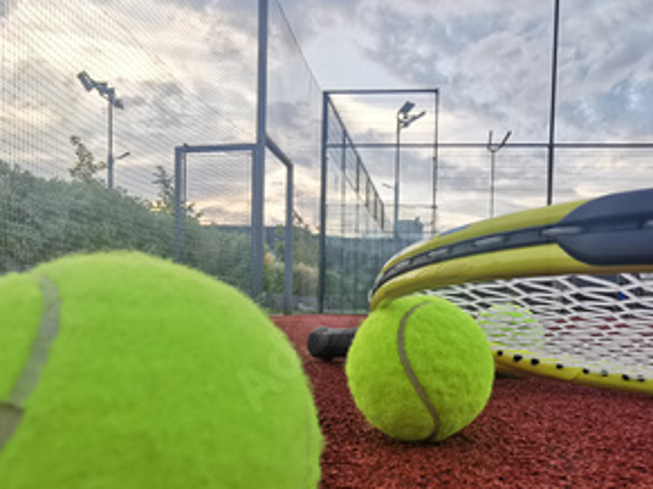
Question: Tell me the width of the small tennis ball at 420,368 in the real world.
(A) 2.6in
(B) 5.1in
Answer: A

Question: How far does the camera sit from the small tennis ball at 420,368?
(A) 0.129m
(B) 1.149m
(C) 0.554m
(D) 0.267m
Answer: D

